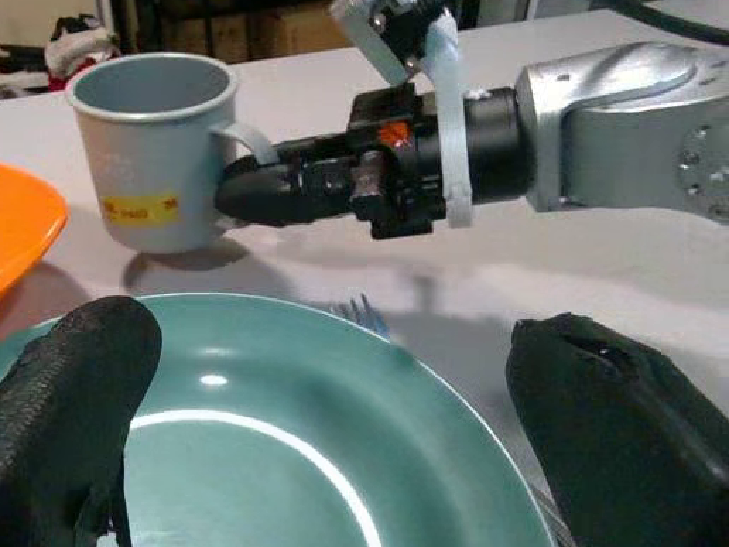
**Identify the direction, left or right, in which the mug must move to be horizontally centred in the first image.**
right

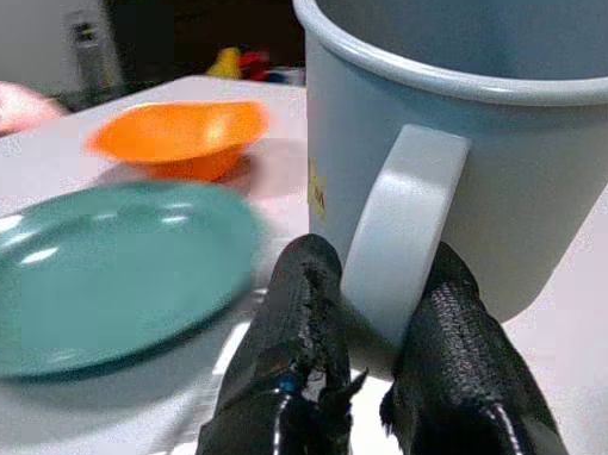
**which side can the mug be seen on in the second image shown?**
right

